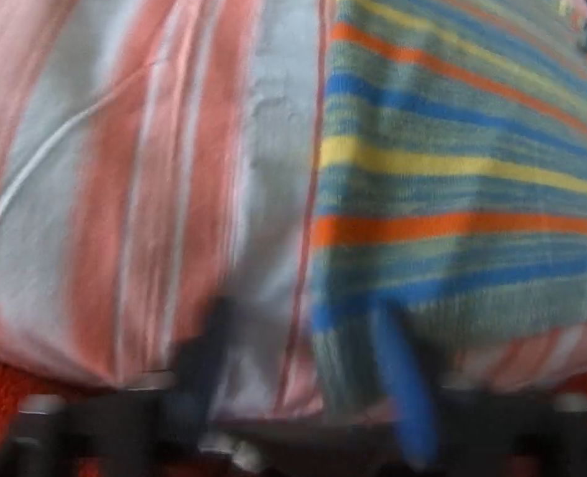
**Which one is closer to the lens, point (450, 80) or point (140, 80), in this image?**
point (140, 80)

**Which one is closer to the lens, point (155, 340) or point (558, 403), in this image?**
point (558, 403)

**Which one is closer to the lens, point (235, 92) or point (97, 167), in this image?**
point (97, 167)

**how far apart point (235, 92) and point (450, 80)
[centimeters] Leave out the unit.**
10.6

**Estimate depth: point (250, 364). [centimeters] Leave out the unit.**
11.2

